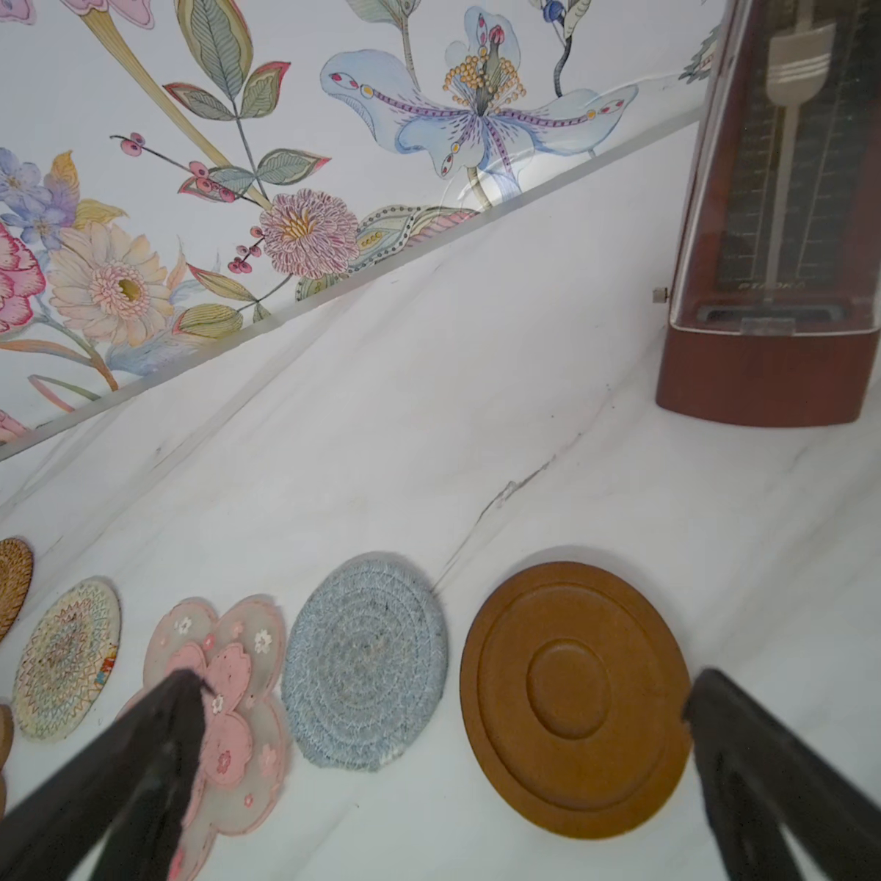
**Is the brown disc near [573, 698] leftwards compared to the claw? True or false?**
false

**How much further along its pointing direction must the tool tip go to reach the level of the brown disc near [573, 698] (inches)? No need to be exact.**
roughly 4 inches

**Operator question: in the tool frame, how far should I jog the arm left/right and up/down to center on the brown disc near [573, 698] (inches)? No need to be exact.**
right: 3 inches, down: 5 inches

